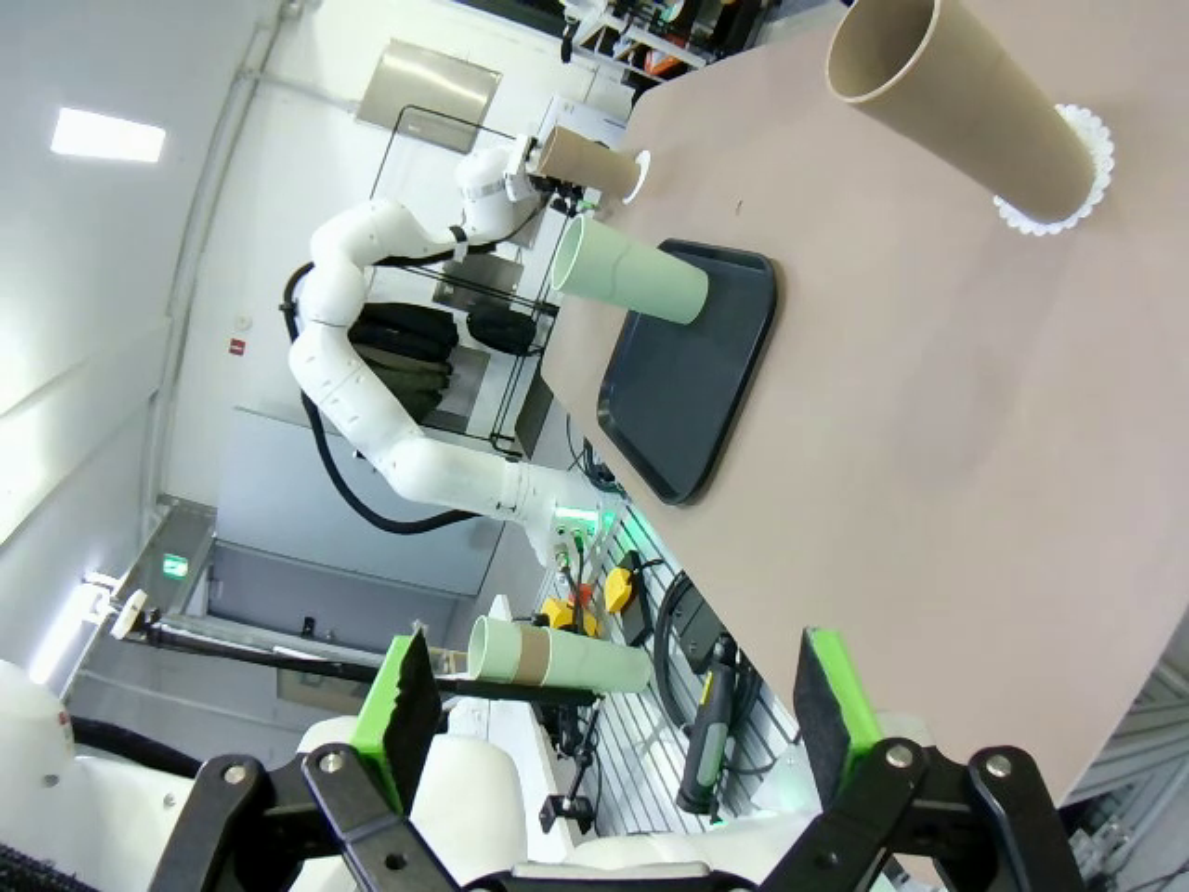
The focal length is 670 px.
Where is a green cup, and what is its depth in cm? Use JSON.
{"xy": [601, 264], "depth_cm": 66.5}
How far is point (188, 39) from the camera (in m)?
2.605
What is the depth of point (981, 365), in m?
0.363
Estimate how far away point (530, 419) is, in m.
4.731
